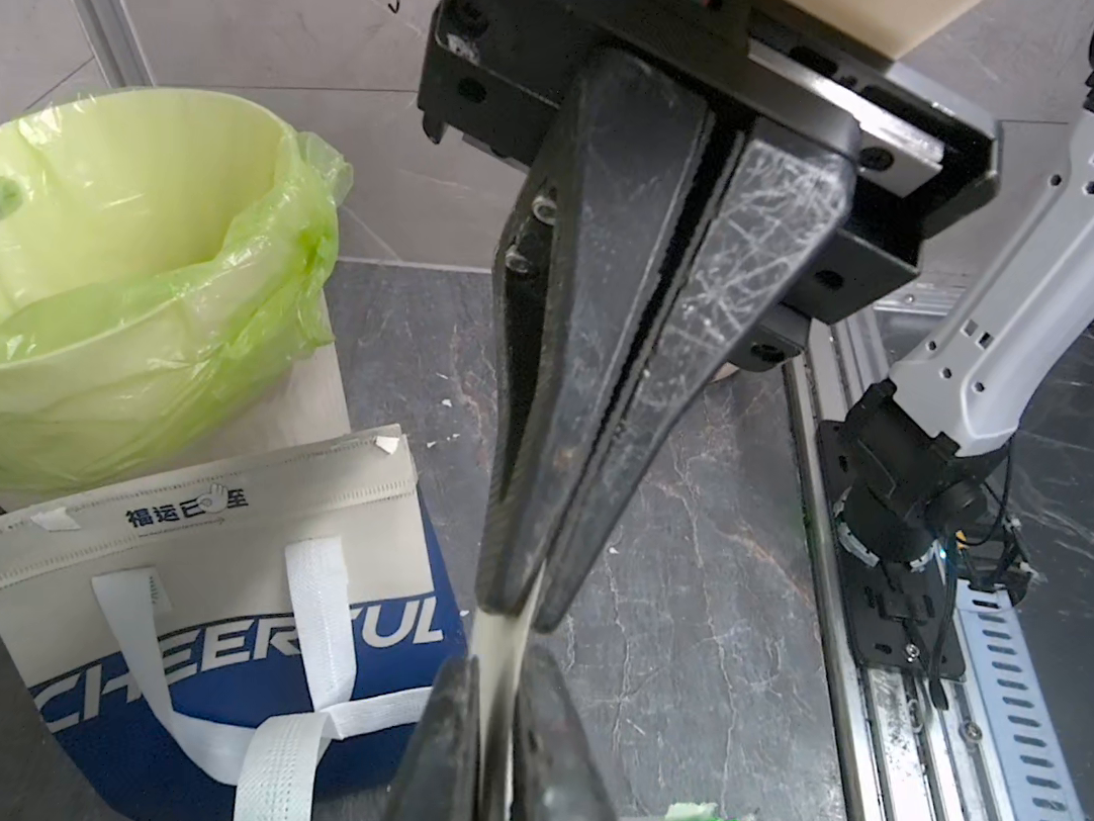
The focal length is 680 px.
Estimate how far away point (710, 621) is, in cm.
50.7
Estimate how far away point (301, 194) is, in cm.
39.2
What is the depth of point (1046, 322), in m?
0.37
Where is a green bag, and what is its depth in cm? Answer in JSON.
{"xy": [95, 302], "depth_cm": 31.7}
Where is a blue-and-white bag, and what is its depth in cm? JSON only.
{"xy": [250, 576], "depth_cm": 32.3}
